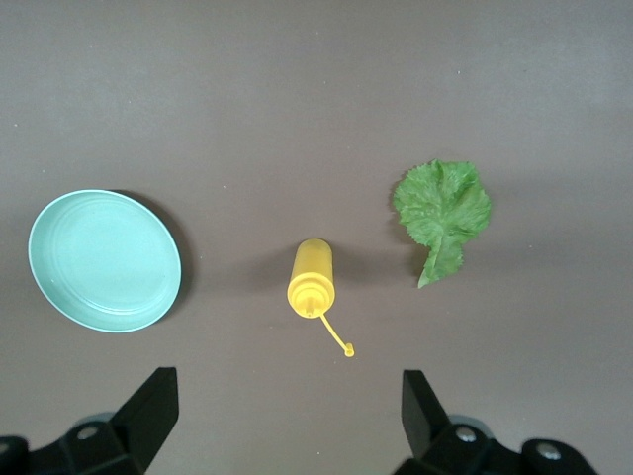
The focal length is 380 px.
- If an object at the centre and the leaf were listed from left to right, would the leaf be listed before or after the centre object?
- After
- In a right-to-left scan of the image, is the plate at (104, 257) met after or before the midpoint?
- After
